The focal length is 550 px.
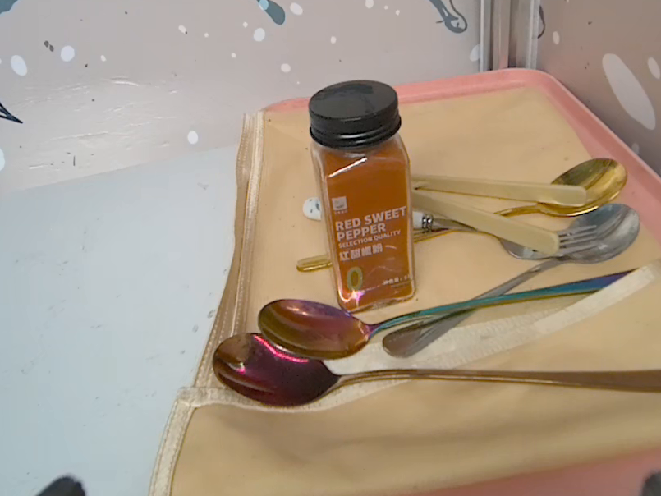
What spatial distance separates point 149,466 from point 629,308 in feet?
0.763

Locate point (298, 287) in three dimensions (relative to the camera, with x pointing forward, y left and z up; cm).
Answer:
(32.1, 1.7, -1.9)

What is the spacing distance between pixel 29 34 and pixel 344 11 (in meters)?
0.264

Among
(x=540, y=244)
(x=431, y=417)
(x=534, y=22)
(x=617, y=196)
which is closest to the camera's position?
(x=431, y=417)

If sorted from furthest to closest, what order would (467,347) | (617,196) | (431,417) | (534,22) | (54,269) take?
(534,22)
(54,269)
(617,196)
(467,347)
(431,417)

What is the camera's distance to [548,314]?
27.9 centimetres

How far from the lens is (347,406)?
10.12 inches

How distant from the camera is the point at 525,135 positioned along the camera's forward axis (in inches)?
15.97

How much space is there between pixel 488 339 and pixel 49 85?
406mm

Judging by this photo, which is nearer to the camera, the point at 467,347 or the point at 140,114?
the point at 467,347

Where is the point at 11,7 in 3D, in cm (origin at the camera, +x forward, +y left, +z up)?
(43.5, 25.2, 18.0)

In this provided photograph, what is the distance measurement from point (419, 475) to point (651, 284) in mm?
143

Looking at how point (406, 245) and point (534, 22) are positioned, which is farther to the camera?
point (534, 22)

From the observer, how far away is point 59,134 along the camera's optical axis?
48.6 centimetres

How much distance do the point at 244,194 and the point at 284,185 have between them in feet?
0.095

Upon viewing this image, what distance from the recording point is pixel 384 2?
496 mm

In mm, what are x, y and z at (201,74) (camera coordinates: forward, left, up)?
(489, 114, 147)

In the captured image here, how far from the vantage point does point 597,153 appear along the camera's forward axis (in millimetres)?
378

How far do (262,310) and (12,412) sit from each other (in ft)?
0.426

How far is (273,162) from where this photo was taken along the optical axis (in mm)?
413

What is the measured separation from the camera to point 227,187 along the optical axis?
425 millimetres

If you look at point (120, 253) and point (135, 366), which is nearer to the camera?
point (135, 366)

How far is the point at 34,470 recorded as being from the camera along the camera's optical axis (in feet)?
0.857
